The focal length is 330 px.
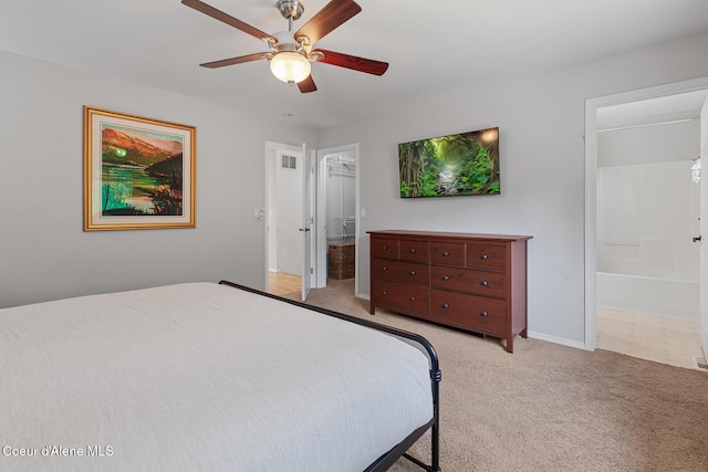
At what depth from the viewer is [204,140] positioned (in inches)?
149

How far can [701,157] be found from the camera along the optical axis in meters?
2.80

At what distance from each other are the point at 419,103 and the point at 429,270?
1.97 meters

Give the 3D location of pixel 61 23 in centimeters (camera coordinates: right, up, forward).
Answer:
(-199, 144, 225)

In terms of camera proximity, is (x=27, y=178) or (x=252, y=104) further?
(x=252, y=104)

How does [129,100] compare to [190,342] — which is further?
[129,100]

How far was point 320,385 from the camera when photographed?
3.25 ft

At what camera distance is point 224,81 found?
3223 mm

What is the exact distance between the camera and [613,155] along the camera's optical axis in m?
4.53

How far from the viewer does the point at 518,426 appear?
72.5 inches

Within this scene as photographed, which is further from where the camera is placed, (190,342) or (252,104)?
(252,104)

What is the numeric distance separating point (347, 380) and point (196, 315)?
979mm

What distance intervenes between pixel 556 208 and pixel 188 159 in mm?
3774

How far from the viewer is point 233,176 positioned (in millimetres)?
4051

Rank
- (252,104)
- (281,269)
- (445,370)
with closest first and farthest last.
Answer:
1. (445,370)
2. (252,104)
3. (281,269)

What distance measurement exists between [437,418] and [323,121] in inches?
161

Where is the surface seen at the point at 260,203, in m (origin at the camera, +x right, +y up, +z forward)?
(-1.21, 0.42, 4.31)

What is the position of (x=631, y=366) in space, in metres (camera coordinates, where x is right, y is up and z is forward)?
(2.14, -1.01, 2.56)

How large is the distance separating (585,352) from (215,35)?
3.89 meters

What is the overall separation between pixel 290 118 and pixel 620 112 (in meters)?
4.05

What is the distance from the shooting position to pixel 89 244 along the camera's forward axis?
9.98ft

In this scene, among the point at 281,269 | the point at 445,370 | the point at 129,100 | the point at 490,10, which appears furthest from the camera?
the point at 281,269

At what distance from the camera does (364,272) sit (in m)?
4.60
